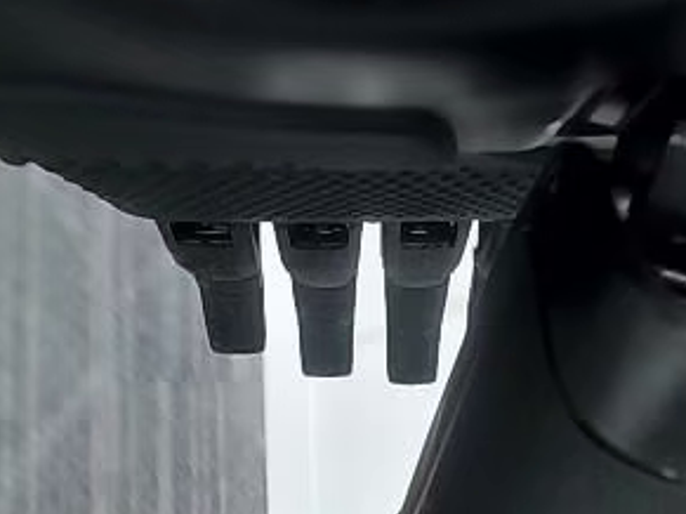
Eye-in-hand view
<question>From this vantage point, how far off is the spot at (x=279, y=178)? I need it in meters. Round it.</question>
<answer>0.09 m.</answer>
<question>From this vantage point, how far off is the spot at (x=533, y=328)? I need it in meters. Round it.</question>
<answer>0.07 m.</answer>
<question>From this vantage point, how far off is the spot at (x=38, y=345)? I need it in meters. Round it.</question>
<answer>0.62 m.</answer>
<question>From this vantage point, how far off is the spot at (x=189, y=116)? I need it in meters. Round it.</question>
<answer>0.07 m.</answer>
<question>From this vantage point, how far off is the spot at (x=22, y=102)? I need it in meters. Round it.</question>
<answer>0.07 m.</answer>
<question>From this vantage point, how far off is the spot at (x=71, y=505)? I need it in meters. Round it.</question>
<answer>0.60 m.</answer>
